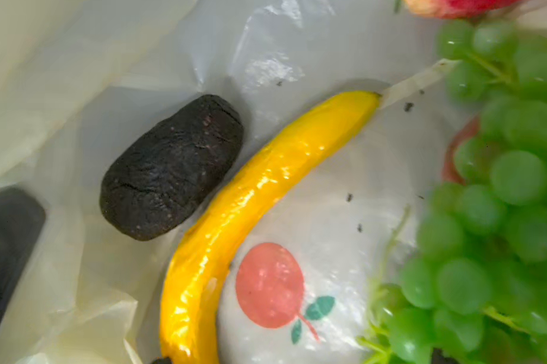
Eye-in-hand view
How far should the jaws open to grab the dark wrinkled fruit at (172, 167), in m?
0.05 metres

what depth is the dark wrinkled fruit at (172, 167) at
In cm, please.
21 centimetres

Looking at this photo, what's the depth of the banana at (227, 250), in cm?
22 centimetres

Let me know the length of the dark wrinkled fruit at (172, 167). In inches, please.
3 inches

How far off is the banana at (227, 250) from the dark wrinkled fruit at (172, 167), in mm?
52 millimetres

